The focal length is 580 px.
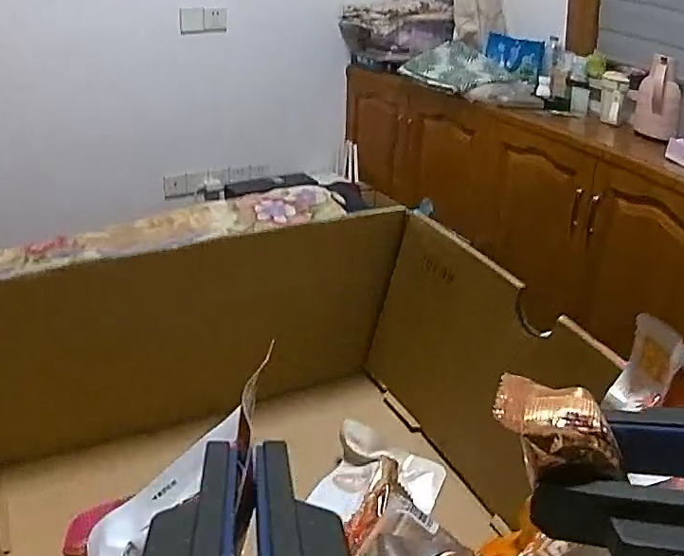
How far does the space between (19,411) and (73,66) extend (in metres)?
1.69

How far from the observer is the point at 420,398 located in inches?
14.50

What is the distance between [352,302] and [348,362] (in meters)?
0.05

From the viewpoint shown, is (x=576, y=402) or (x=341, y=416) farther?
(x=341, y=416)

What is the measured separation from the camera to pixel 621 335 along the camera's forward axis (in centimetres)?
140.2

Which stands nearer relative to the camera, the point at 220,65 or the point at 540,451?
the point at 540,451

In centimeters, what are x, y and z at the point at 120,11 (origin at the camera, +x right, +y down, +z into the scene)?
(-68.2, -87.6, 165.0)

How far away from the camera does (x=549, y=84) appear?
1681mm

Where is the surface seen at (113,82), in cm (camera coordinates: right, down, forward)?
(-73.3, -65.7, 174.3)

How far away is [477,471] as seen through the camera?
325 millimetres

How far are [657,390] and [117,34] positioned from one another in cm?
188.8

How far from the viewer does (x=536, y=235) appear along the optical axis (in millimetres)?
1594

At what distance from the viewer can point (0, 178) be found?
166.1cm

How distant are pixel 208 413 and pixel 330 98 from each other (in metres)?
2.01

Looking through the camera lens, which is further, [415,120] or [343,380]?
[415,120]

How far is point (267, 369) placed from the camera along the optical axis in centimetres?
37.1

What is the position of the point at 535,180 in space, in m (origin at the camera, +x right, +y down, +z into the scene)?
(0.544, -0.271, 1.549)

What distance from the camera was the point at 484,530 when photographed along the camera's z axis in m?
0.30

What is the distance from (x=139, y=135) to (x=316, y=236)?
173.7 centimetres

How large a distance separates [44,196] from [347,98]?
120.7 cm

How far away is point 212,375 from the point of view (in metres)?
0.35

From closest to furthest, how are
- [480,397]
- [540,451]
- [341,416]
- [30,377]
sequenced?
1. [540,451]
2. [30,377]
3. [480,397]
4. [341,416]

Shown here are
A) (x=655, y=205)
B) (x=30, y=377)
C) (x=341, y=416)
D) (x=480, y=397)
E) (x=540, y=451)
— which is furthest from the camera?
(x=655, y=205)
